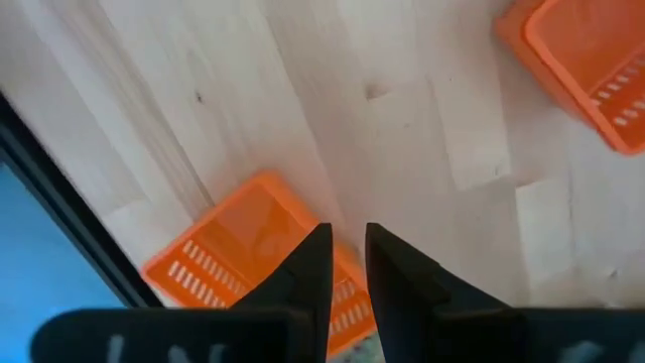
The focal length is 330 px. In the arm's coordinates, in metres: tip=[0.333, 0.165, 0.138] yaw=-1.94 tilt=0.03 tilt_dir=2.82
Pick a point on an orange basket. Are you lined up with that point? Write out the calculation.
Orange basket: at (596, 61)
Where the gripper would land: (337, 132)
Offset right in the image: about 0.176 m
Offset up in the image: about 0.052 m
Image right, in the arm's axes = (cos(yaw), sin(yaw)) = (cos(-1.94), sin(-1.94)) = (-0.361, -0.933)
Image up, in the arm's axes = (-sin(yaw), cos(yaw)) = (0.933, -0.361)
Move = offset right * image right + offset up * image up = 0.176 * (-0.361, -0.933) + 0.052 * (0.933, -0.361) = (-0.015, -0.183) m
New position = tip + move = (0.333, 0.165) + (-0.015, -0.183) = (0.318, -0.018) m
Length of the move = sqrt((-0.015)^2 + (-0.183)^2) = 0.184 m
Lined up (within 0.02 m)? 0.184 >= 0.02, so no
